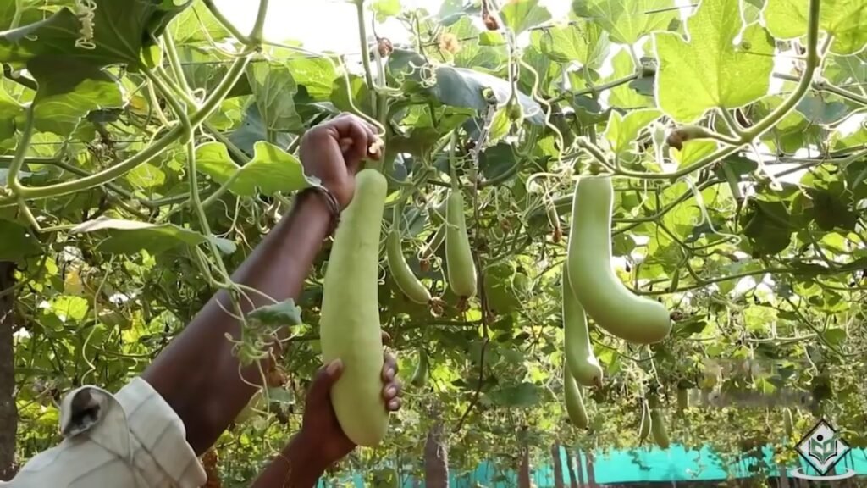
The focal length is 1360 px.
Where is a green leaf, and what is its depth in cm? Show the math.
Position in the image: (138, 236)
Edge pixels: (70, 231), (206, 240)
Span in the image = sqrt((206 - 70)^2 + (240 - 231)^2) = 136 px
Physical span ≈ 16.0 cm
Distance = focal length * physical span / span in the image = 1360 * 16.0 / 136 = 160.0 cm
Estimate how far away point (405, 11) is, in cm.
188.1
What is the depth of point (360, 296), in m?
1.713
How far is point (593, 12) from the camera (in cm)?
191.9
